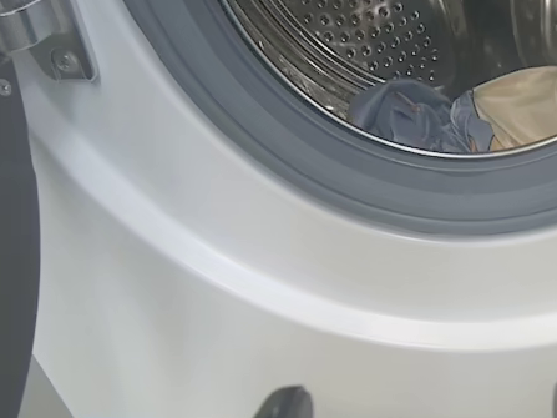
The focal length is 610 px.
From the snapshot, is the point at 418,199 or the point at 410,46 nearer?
the point at 418,199

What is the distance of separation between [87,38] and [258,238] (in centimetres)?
13.5

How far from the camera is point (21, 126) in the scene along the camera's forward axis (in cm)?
31.8

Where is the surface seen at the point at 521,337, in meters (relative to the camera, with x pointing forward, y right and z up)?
(0.369, 0.154, -0.082)

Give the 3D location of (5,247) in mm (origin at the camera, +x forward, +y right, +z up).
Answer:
(311, -117, -19)

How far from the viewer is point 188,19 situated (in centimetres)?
32.8

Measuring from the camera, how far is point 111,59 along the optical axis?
0.347 metres

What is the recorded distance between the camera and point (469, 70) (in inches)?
24.35

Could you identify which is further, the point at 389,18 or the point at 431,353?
the point at 389,18

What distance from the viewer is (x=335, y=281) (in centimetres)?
39.4

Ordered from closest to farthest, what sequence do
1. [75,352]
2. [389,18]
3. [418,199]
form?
1. [418,199]
2. [75,352]
3. [389,18]

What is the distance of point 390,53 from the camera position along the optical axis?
643mm

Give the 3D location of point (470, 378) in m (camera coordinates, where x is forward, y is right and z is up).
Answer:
(0.394, 0.127, -0.115)

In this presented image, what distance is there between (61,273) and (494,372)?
0.914ft

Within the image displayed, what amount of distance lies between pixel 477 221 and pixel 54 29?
0.233m

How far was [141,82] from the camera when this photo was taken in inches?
13.84

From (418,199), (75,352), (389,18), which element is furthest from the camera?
(389,18)

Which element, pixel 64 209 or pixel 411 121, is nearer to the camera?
pixel 64 209

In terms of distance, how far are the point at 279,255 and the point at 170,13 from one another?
0.146 metres

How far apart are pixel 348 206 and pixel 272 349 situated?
117mm

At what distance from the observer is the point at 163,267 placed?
0.395 m

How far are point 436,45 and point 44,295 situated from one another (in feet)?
1.369

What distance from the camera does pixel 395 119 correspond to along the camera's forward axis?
484 mm
